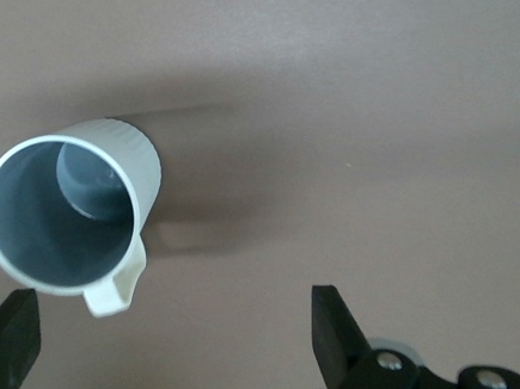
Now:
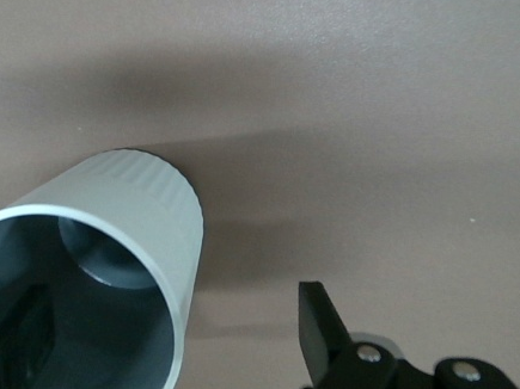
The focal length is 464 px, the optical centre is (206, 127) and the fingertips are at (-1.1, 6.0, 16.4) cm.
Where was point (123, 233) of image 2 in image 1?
[103, 152]
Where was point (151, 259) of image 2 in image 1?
[121, 169]
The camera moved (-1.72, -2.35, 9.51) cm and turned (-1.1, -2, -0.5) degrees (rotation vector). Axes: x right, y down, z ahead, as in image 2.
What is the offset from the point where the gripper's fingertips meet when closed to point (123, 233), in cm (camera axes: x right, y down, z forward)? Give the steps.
In image 1: (103, 152)
Lens distortion: small
Without the rotation = (103, 152) rotated by (1.1, 2, 0.5) degrees = (120, 142)
Shift in y = 142 − 233 = -91 px
Pixels from centre = 142 − 127 = 15 px
Depth = (focal length × move down − pixels from centre × move ahead) ÷ shift = (464 × (-2.35) − 15 × 9.51) ÷ (-91) = (-1090.4 − 142.65) ÷ (-91) = -1233.05 ÷ (-91) = 13.5 cm
Right of the camera = (x − centre x) × depth ÷ focal length = (123 − 206) × 13.5 ÷ 464 = -2.4 cm
Down from the camera = (y − centre y) × depth ÷ focal length = (233 − 127) × 13.5 ÷ 464 = 3.1 cm
From the fingertips = (right, down, depth) − fingertips = (-2.4, 3.1, 13.5) − (-1.1, 6.0, 16.4) = (-1.3, -2.9, -2.9) cm
If I closed now, would that point be between the fingertips? no
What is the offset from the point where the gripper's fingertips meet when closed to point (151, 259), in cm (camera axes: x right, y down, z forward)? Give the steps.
In image 1: (121, 169)
Lens distortion: small
Without the rotation = (121, 169) rotated by (1.1, 2, 0.5) degrees = (137, 159)
Shift in y = 159 − 259 = -100 px
Pixels from centre = 159 − 127 = 32 px
Depth = (focal length × move down − pixels from centre × move ahead) ÷ shift = (464 × (-2.35) − 32 × 9.51) ÷ (-100) = (-1090.4 − 304.32) ÷ (-100) = -1394.72 ÷ (-100) = 13.9 cm
Right of the camera = (x − centre x) × depth ÷ focal length = (151 − 206) × 13.9 ÷ 464 = -1.6 cm
Down from the camera = (y − centre y) × depth ÷ focal length = (259 − 127) × 13.9 ÷ 464 = 4.0 cm
From the fingertips = (right, down, depth) − fingertips = (-1.6, 4.0, 13.9) − (-1.1, 6.0, 16.4) = (-0.5, -2.0, -2.5) cm
If I closed now, would that point be between the fingertips? no
